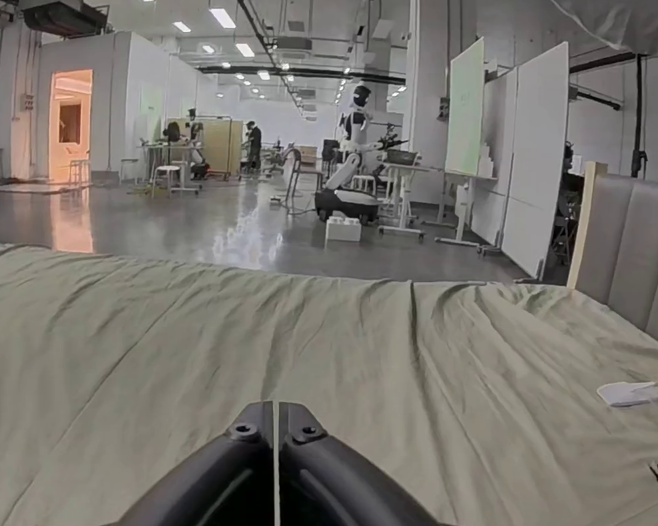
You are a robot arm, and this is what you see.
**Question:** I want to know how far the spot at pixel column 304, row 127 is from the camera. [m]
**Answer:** roughly 7.011 meters

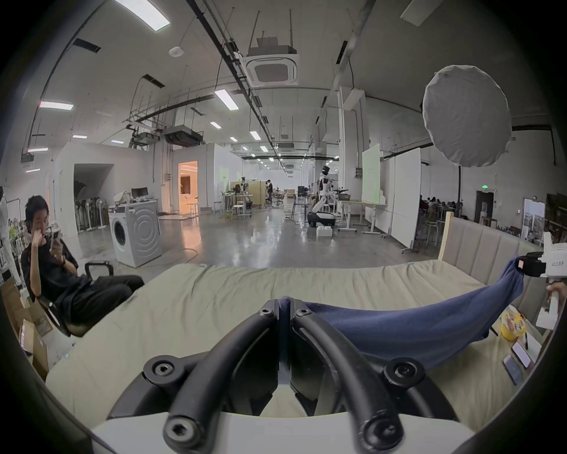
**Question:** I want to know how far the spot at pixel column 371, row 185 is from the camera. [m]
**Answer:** roughly 3.647 meters

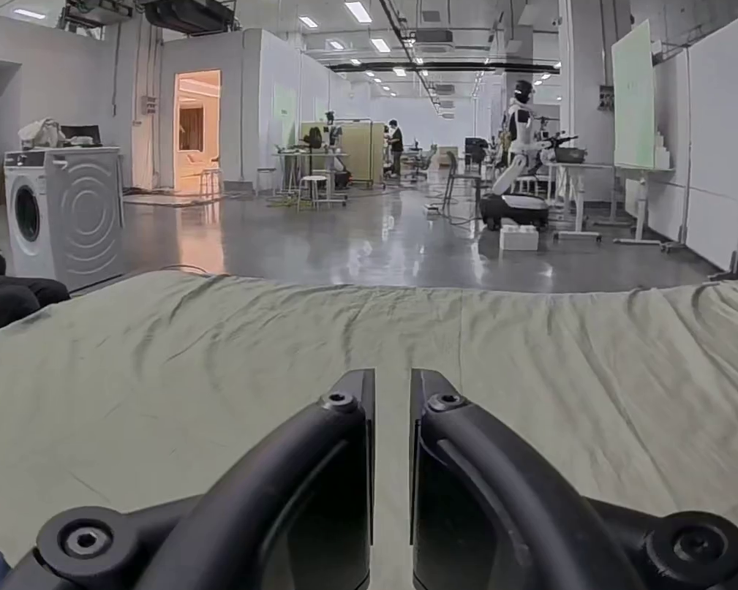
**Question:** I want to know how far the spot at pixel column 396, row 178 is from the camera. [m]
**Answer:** roughly 7.105 meters

